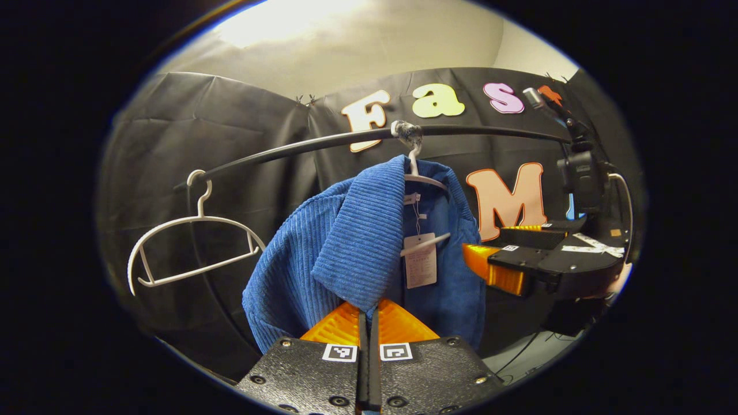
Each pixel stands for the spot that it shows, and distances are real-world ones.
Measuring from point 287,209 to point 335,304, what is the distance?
66.7cm

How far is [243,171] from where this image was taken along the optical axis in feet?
1.756

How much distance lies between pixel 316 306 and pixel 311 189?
2.606 ft

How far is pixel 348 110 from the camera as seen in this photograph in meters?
0.771

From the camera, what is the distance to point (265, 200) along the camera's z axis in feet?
2.004

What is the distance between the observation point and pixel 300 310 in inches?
4.48

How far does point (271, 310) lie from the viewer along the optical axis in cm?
9.9

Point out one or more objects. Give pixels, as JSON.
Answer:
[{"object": "empty white hanger", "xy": [191, 241]}]

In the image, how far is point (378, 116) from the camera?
707mm

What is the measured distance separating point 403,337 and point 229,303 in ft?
2.091

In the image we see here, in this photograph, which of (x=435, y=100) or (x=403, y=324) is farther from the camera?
(x=435, y=100)

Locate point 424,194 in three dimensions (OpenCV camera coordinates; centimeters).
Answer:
(7.6, -2.5, 24.4)

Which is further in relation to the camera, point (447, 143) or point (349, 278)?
point (447, 143)

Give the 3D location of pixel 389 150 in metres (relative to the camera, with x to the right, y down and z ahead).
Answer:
(0.084, -0.274, 0.706)

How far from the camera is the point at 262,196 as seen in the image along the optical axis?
1.964 feet

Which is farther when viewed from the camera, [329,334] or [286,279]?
[286,279]

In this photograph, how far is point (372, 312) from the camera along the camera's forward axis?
0.338 ft
